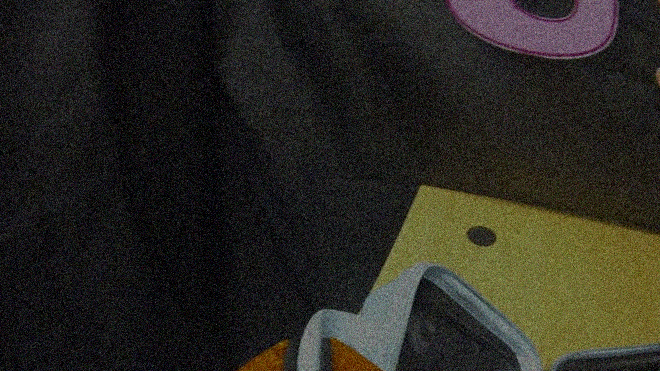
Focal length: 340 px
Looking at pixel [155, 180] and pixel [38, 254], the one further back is pixel [155, 180].
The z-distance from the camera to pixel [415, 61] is 0.520 m.
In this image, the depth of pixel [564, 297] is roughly 0.372 m.
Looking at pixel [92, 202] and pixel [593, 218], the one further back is pixel [593, 218].
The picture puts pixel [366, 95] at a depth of 0.599 m.
